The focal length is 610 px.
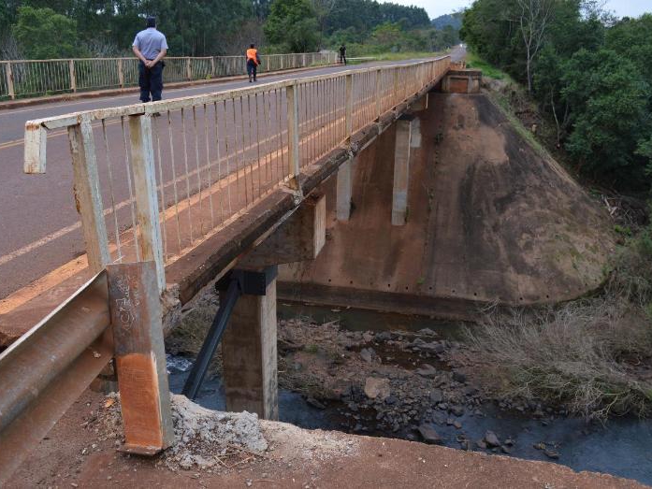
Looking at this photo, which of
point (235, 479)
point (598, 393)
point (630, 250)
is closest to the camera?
point (235, 479)

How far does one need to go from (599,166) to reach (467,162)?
10259mm

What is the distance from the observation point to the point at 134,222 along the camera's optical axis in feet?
11.4

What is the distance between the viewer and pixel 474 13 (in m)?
43.0

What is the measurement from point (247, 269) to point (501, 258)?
1208 cm

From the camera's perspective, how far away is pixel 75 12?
41799 mm

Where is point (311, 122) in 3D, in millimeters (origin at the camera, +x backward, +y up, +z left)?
(-7648, 1521, 176)

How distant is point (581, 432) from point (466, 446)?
255 centimetres

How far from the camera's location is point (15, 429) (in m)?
2.32

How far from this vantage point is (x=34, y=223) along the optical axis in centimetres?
562

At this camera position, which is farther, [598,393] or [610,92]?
[610,92]

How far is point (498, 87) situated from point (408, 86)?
19027 mm

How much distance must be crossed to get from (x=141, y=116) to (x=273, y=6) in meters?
51.0

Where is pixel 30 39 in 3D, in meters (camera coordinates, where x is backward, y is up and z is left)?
(-29.89, 10.02, 14.45)

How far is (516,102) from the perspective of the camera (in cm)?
3260

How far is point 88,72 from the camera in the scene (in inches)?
729

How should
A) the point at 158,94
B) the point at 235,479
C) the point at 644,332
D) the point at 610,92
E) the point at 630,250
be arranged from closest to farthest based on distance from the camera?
the point at 235,479 → the point at 158,94 → the point at 644,332 → the point at 630,250 → the point at 610,92

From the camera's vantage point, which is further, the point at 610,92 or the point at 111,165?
the point at 610,92

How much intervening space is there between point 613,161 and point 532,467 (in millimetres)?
26775

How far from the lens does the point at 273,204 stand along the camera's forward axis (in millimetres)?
5550

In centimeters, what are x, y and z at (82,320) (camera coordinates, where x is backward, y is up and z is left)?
(-274, -34, 109)

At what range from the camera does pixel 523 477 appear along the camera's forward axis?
3259 millimetres

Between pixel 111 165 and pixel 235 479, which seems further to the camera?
pixel 111 165
